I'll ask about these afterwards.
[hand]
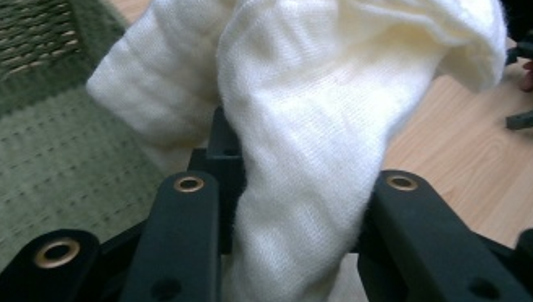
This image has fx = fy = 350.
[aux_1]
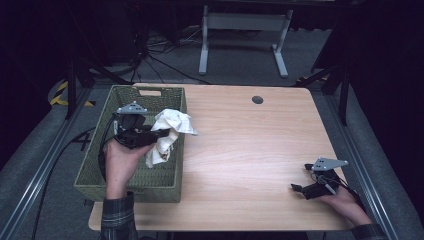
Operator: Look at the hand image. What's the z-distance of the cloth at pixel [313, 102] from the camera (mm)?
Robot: 80 millimetres.
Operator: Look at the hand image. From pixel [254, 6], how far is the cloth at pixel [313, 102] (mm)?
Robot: 26 millimetres.
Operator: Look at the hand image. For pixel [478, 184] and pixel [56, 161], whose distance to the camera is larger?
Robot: Pixel [478, 184].
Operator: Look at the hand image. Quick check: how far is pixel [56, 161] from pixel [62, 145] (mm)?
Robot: 15 millimetres.
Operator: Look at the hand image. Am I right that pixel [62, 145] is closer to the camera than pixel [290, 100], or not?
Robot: No.
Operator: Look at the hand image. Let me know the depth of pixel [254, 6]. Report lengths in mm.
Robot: 79 millimetres.
